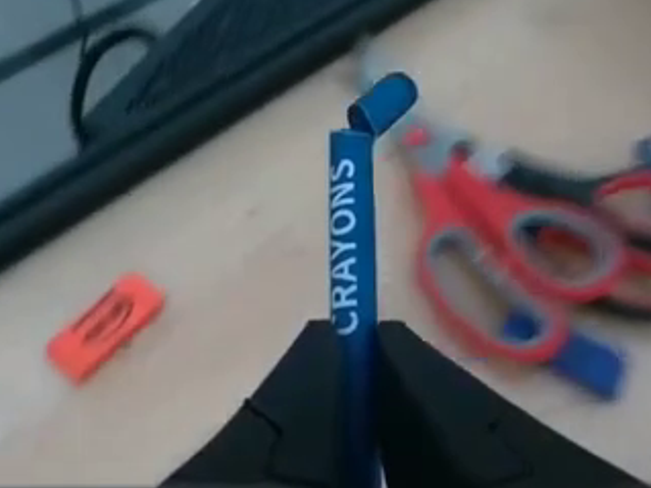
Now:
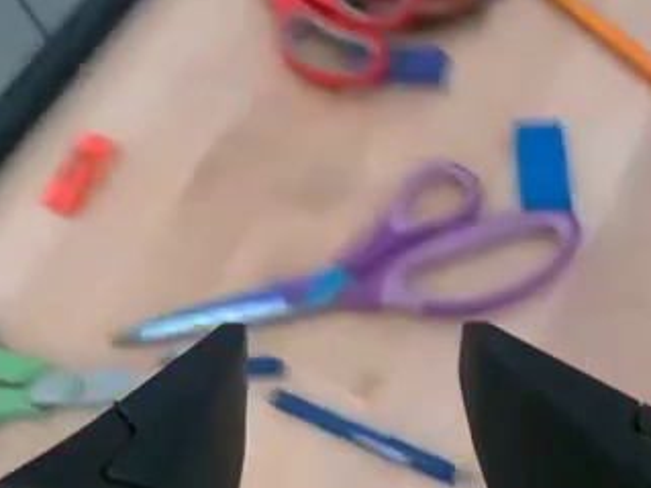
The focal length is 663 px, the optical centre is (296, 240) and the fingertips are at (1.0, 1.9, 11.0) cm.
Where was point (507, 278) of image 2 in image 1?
out of view
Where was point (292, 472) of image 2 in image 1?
out of view
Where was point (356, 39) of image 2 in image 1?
[520, 297]
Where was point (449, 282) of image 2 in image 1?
out of view
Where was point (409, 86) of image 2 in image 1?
[572, 384]
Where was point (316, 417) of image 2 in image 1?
out of view
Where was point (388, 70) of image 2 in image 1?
[556, 358]
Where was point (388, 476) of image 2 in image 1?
out of view
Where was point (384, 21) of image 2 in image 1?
[562, 288]
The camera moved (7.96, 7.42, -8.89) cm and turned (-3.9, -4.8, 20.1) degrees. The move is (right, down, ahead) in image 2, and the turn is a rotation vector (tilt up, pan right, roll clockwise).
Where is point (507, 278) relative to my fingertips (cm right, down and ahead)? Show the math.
Match in image 1: out of view, so can't triangulate
Estimated depth ≈ 27.8 cm
Right of the camera = (x - centre x) · depth / focal length = (507 - 296) · 27.8 / 663 = 8.8 cm
Down from the camera = (y - centre y) · depth / focal length = (278 - 240) · 27.8 / 663 = 1.6 cm
From the fingertips = (right, down, depth) - fingertips = (8.8, 1.6, 27.8) - (1.0, 1.9, 11.0) = (7.8, -0.3, 16.8) cm
Would closing now pinch that exact spot? no
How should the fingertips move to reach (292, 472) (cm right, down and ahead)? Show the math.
Match in image 1: out of view, so can't triangulate
Estimated depth ≈ 26.5 cm
Right of the camera = (x - centre x) · depth / focal length = (292 - 296) · 26.5 / 663 = -0.2 cm
Down from the camera = (y - centre y) · depth / focal length = (472 - 240) · 26.5 / 663 = 9.3 cm
From the fingertips = (right, down, depth) - fingertips = (-0.2, 9.3, 26.5) - (1.0, 1.9, 11.0) = (-1.2, 7.4, 15.5) cm
Would closing now pinch that exact spot? no
